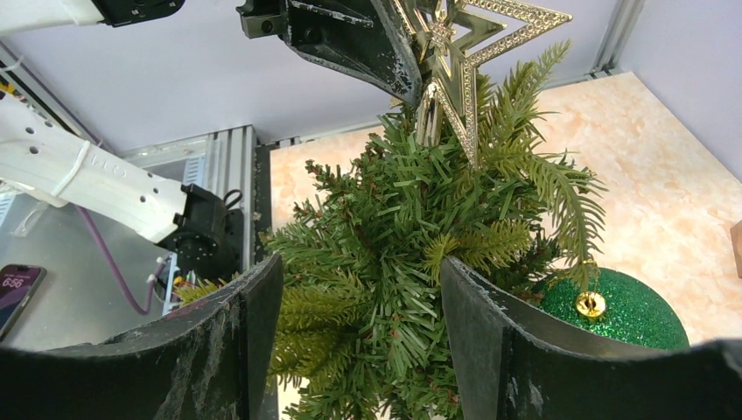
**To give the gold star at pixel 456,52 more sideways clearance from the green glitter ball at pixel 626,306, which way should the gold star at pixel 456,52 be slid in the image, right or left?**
Left.

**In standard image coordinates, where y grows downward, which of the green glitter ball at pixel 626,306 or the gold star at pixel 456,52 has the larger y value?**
The green glitter ball.

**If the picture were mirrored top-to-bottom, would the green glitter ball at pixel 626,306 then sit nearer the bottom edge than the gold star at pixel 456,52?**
No.

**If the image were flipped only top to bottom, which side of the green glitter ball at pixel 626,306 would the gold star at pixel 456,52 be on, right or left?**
Left.

